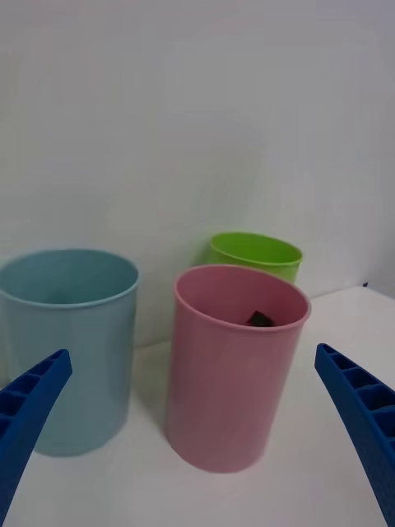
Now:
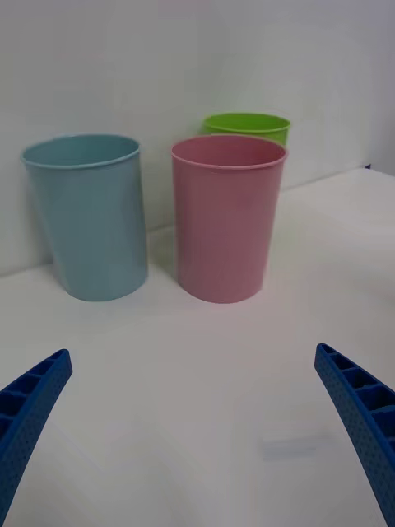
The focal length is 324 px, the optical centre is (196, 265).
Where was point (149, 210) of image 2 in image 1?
[138, 325]
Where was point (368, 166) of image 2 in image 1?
[365, 284]
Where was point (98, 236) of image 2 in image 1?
[72, 382]
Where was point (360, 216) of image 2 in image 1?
[366, 349]
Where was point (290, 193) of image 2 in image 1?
hidden
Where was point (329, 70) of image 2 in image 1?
[334, 197]
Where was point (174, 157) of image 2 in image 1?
[178, 299]
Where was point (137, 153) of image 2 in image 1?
[135, 287]
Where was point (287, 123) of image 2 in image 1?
[300, 254]
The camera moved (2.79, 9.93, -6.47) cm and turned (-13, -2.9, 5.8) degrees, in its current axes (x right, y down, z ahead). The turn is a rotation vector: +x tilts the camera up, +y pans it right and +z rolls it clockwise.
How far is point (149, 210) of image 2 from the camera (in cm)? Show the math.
Match in image 1: (138, 325)
Lens distortion: small
With the camera's turn undone = (138, 325) rotated by (13, 2.9, -5.8) degrees = (158, 255)
Disparity in y = 255 - 210 = 45 px
Pixels from centre = 255 - 265 = -10 px
Depth = (focal length * move down - pixels from centre * move ahead) / disparity = (324 * 9.93 - (-10) * (-6.47)) / 45 = (3217.32 - 64.7) / 45 = 3152.62 / 45 = 70.1 cm
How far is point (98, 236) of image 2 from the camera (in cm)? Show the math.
Match in image 1: (72, 382)
Lens distortion: small
With the camera's turn undone = (72, 382) rotated by (13, 2.9, -5.8) degrees = (105, 313)
Disparity in y = 313 - 236 = 77 px
Pixels from centre = 313 - 265 = 48 px
Depth = (focal length * move down - pixels from centre * move ahead) / disparity = (324 * 9.93 - 48 * (-6.47)) / 77 = (3217.32 - (-310.56)) / 77 = 3527.88 / 77 = 45.8 cm
